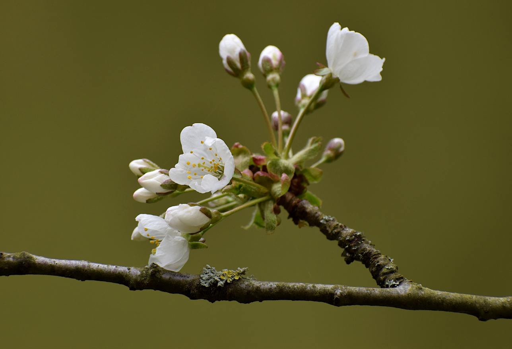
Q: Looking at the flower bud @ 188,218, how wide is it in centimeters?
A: 0.9 cm
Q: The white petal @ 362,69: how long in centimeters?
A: 1.7 cm
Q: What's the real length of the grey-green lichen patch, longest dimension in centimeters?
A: 1.7 cm
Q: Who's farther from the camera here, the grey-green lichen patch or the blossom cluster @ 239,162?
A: the blossom cluster
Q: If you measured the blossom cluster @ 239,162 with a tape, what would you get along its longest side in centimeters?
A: 11.3 cm
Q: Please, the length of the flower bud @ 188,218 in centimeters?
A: 1.4 cm
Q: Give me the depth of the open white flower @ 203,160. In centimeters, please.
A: 16.3 cm
